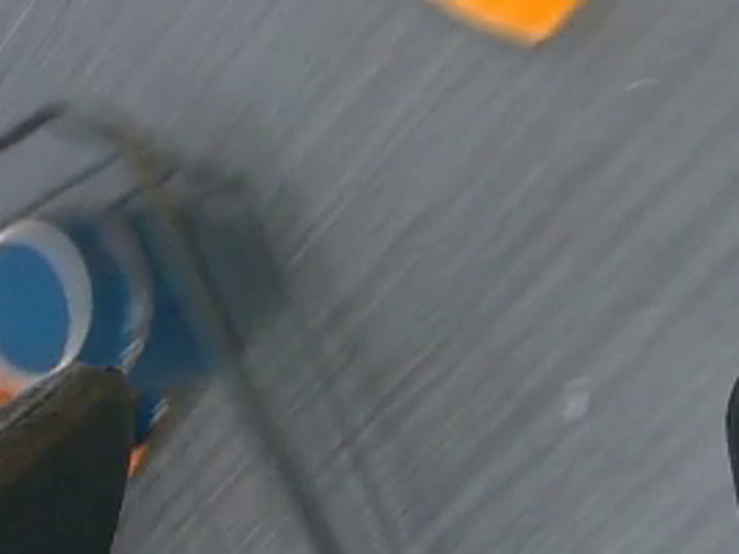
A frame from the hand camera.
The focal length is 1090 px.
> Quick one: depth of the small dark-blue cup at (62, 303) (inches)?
The range from the camera to the small dark-blue cup at (62, 303) is 13.2in.
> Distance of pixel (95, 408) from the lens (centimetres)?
From the lens, pixel (95, 408) is about 13.9cm away.
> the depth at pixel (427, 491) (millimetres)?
Seen from the camera, pixel (427, 491) lies at a depth of 397mm.
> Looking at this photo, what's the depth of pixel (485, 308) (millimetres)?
The distance between the lens and pixel (485, 308) is 385mm.
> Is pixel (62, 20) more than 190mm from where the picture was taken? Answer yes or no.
yes
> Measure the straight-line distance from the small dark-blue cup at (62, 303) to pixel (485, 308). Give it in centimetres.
The straight-line distance between the small dark-blue cup at (62, 303) and pixel (485, 308) is 14.2cm.
